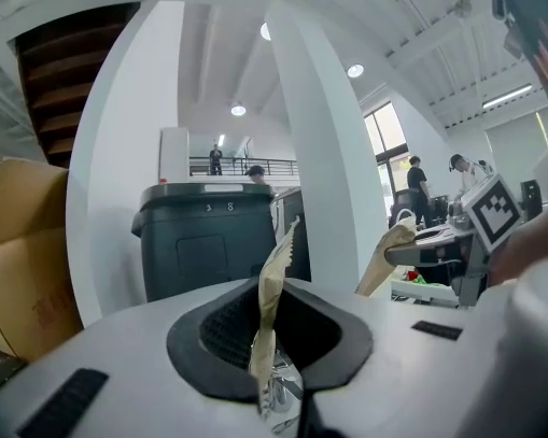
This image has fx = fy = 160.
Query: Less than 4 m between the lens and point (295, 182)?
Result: nope
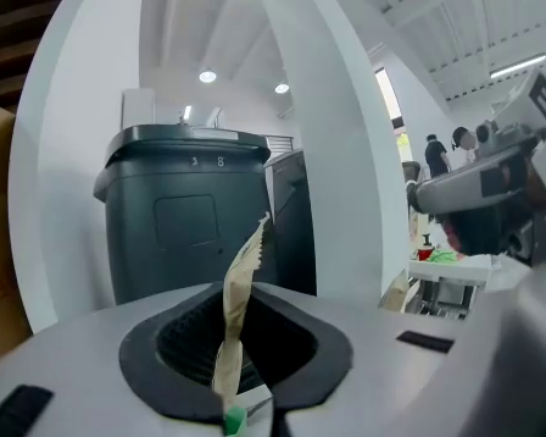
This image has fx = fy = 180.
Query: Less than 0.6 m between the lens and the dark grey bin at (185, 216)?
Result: yep
